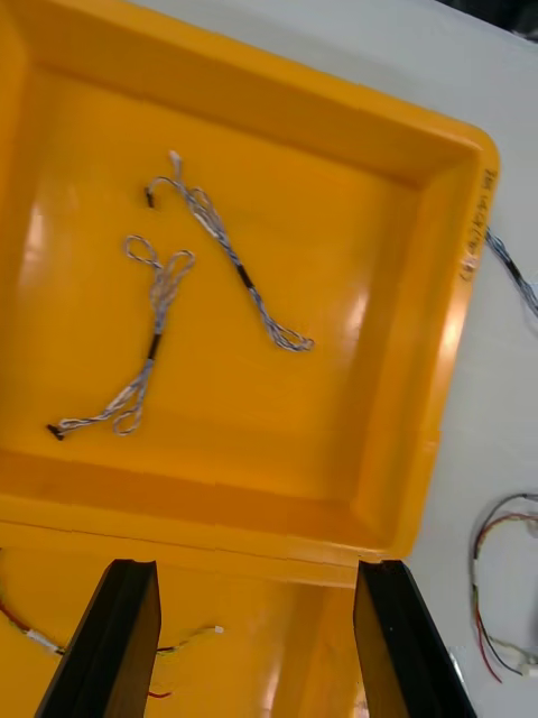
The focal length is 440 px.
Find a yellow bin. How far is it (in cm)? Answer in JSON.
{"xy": [370, 230], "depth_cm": 35.4}
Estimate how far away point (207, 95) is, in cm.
29.8
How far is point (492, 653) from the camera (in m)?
0.396
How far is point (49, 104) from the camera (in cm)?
30.3
